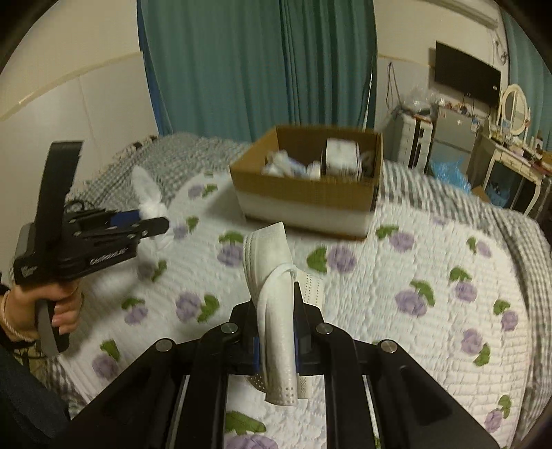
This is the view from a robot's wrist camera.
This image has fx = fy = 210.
Q: camera to the open cardboard box distance pls
[cm]
Answer "skip" if you can't see it.
A: It's about 28.1 centimetres away.
Q: What's farther from the viewpoint: the point at column 121, row 296 or the point at column 193, row 169?
A: The point at column 193, row 169 is further.
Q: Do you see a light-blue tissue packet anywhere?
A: No
Q: Ranking the point at column 306, row 253 and the point at column 228, row 57 by distance from the camera, which comes out farther?
A: The point at column 228, row 57 is deeper.
